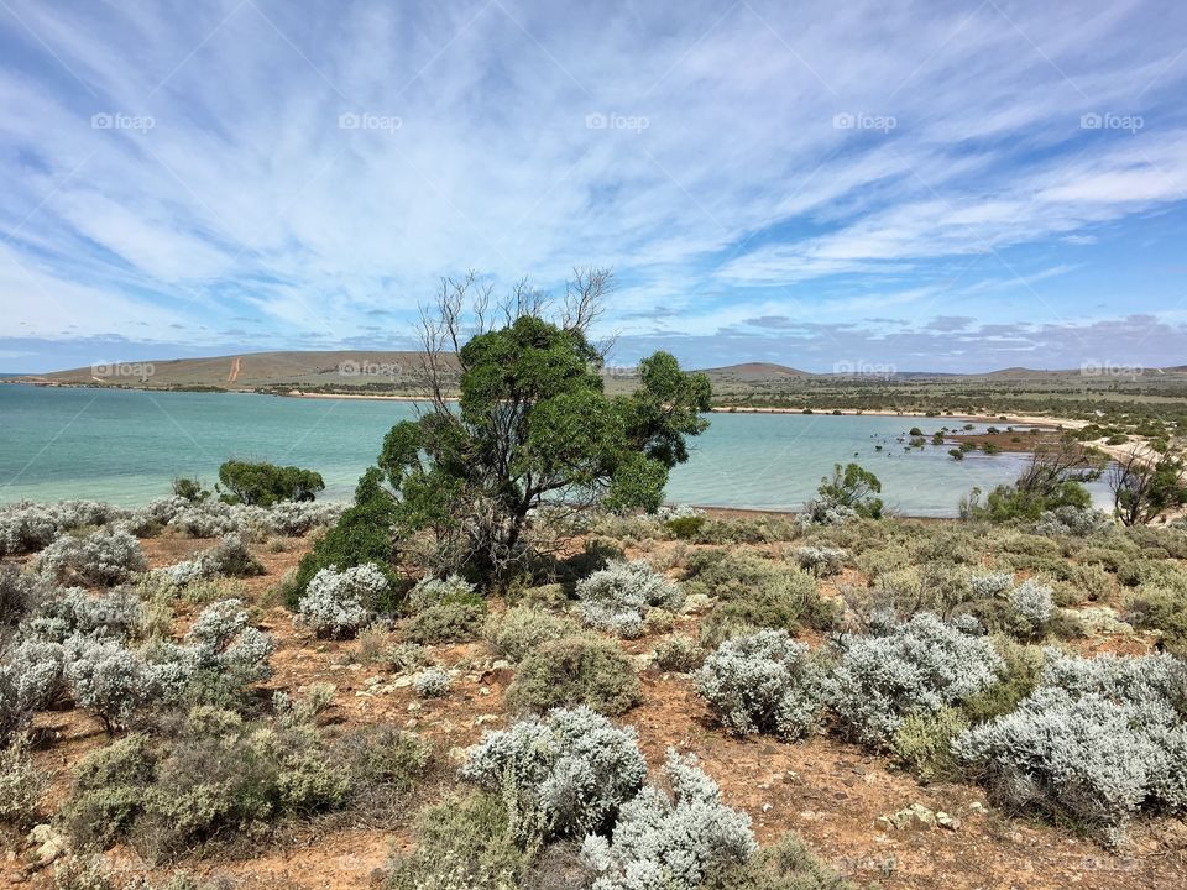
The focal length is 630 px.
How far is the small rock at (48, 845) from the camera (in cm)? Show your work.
Edge pixels: (44, 824), (44, 866)
Actual size ≈ 26.3 cm
Size in pixels = 866 - 824 = 42 px
Depth = focal length · actual size / size in pixels = 630 · 26.3 / 42 = 394.5 cm
